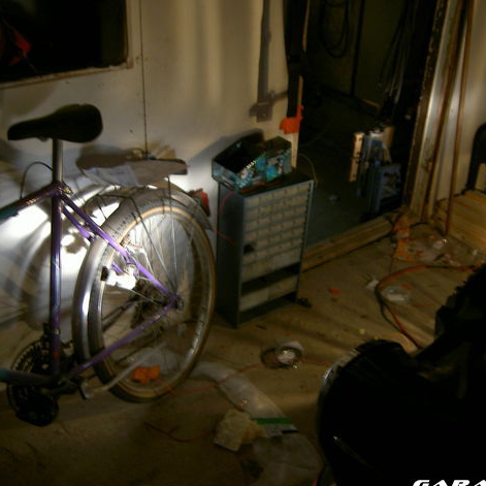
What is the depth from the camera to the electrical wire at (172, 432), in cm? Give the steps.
Opposite edges: (146, 427), (207, 435)
Actual size parallel to the image plane ≈ 19.3 cm
Size in pixels = √((207 − 146)² + (435 − 427)²) = 62 px
Focal length ≈ 650 px
Depth = focal length × actual size / size in pixels = 650 × 19.3 / 62 = 202.3 cm
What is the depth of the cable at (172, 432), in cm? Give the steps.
Opposite edges: (146, 427), (207, 435)
Actual size parallel to the image plane ≈ 19.3 cm
Size in pixels = √((207 − 146)² + (435 − 427)²) = 62 px
Depth = focal length × actual size / size in pixels = 650 × 19.3 / 62 = 202.3 cm
